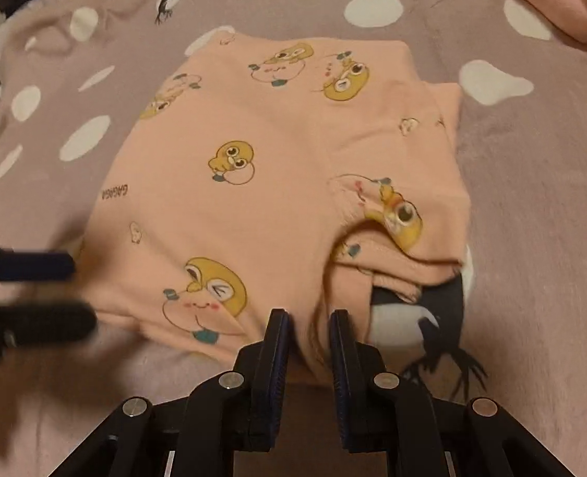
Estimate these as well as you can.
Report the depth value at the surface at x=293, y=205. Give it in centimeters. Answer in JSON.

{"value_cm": 13.5}

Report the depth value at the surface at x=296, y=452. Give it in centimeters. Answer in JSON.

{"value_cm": 9.9}

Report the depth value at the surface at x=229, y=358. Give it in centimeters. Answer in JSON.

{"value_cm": 12.2}

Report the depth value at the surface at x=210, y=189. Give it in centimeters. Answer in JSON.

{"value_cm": 14.7}

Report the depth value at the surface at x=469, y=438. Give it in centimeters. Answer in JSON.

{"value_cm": 5.7}

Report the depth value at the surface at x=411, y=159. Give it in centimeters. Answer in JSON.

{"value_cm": 13.9}

